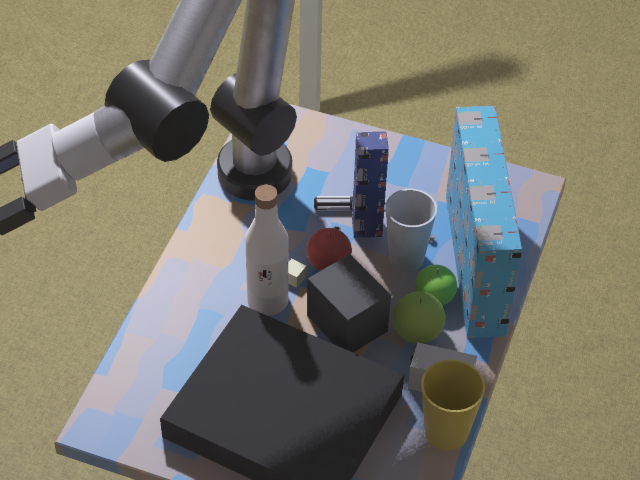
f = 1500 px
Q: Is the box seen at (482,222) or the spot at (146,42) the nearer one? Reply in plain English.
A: The nearer one is the box seen at (482,222).
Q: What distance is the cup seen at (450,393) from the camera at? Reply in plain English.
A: Looks like 6.6 ft.
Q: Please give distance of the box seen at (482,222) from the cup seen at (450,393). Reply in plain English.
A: Close to 0.8 ft.
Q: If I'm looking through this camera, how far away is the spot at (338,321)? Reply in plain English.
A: Approximately 6.8 ft.
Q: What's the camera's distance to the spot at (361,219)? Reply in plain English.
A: 7.3 ft, roughly.
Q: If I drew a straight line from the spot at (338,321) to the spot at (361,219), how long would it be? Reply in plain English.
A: Approximately 0.7 ft.
